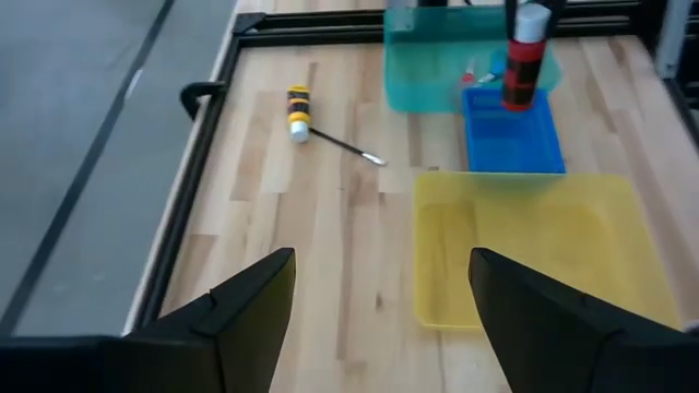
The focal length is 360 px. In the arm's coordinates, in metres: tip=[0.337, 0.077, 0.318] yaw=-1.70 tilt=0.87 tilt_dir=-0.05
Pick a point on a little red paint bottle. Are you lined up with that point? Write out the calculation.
Little red paint bottle: pixel (522, 66)
Where the gripper would land if lowered straight down: (390, 362)
Gap right in the picture ~ 0.136 m
Gap up in the picture ~ 0.234 m
Picture right, in the arm's axes = (cos(yaw), sin(yaw)) = (cos(-1.70), sin(-1.70)) = (-0.129, -0.992)
Picture up, in the arm's axes = (-sin(yaw), cos(yaw)) = (0.992, -0.129)
Move = gap right * picture right + gap up * picture up = 0.136 * (-0.129, -0.992) + 0.234 * (0.992, -0.129) = (0.215, -0.165) m
Target = tip + move = (0.337, 0.077) + (0.215, -0.165) = (0.552, -0.088) m
Distance to move = sqrt(0.215**2 + (-0.165)**2) = 0.271 m
Lined up (within 0.02 m)? 0.271 >= 0.02, so no
